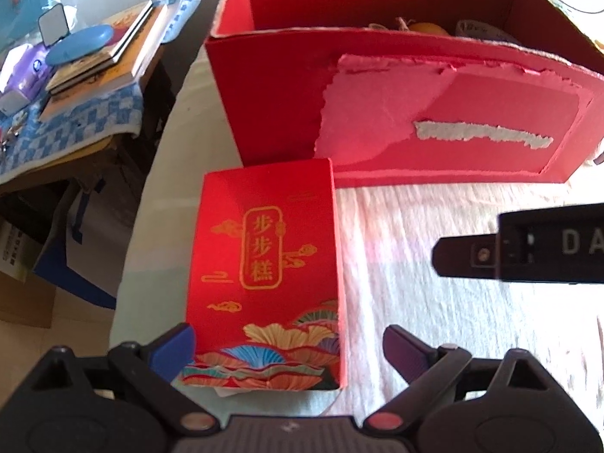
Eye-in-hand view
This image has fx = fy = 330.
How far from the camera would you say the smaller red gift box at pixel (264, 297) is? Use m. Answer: about 0.168 metres
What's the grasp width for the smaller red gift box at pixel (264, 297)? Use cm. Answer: about 8.3 centimetres
